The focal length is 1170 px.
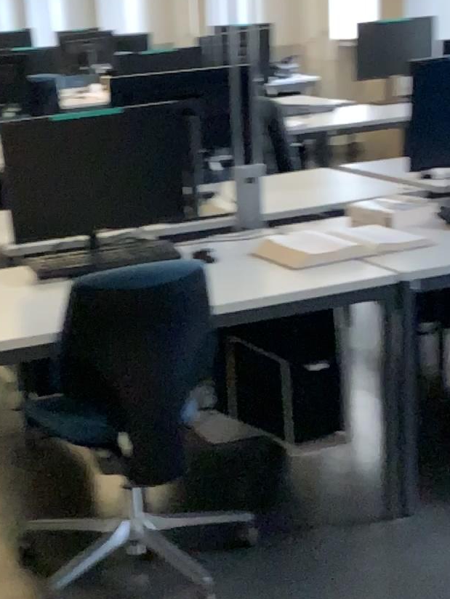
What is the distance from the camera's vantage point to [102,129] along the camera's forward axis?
3471 millimetres

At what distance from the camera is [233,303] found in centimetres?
309

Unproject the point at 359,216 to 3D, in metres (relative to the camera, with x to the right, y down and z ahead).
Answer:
(0.44, -0.27, 3.89)

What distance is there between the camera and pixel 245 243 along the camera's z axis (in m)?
3.60

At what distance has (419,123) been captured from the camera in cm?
400

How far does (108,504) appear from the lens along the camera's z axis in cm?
299

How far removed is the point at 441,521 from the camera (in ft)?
11.1

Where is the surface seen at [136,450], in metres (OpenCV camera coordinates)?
(-0.22, 0.38, 2.93)

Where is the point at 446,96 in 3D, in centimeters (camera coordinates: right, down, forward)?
(73, -67, 399)

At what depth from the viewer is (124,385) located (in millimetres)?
2833

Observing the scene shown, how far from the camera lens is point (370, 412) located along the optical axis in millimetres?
3401

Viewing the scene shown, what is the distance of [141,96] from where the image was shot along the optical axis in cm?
413
